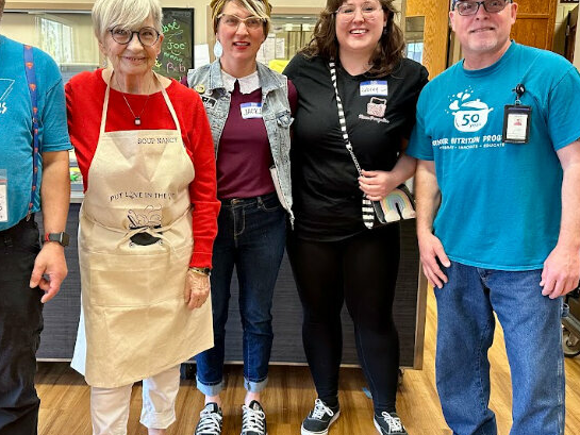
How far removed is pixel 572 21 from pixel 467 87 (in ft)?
17.7

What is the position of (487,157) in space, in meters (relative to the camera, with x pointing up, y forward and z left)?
(0.16, 1.59, -0.53)

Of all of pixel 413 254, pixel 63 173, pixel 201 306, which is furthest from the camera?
pixel 413 254

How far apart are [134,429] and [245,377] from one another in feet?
1.49

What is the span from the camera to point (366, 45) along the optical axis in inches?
70.9

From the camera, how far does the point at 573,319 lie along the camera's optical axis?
112 inches

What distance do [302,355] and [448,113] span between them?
1289 mm

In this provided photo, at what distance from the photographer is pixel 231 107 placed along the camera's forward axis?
6.02 ft

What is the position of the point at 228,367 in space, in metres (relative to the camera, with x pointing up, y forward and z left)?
(-0.69, 2.67, 0.29)

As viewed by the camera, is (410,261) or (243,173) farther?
(410,261)

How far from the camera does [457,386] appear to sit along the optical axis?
1.87 m

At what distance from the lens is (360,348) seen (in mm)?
2069

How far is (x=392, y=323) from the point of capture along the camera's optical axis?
203cm

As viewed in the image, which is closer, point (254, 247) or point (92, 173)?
point (92, 173)

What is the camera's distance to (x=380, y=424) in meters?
2.12

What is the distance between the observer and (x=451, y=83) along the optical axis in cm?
167

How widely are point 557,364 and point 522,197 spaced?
468mm

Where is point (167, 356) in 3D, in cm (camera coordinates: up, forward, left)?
(-41, 172, 37)

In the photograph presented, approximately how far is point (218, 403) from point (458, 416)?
2.76ft

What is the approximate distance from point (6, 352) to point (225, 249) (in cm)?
72

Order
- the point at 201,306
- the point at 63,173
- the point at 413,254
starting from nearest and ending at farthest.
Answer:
the point at 63,173
the point at 201,306
the point at 413,254

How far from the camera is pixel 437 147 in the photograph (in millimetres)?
1714

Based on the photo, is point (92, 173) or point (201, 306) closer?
point (92, 173)
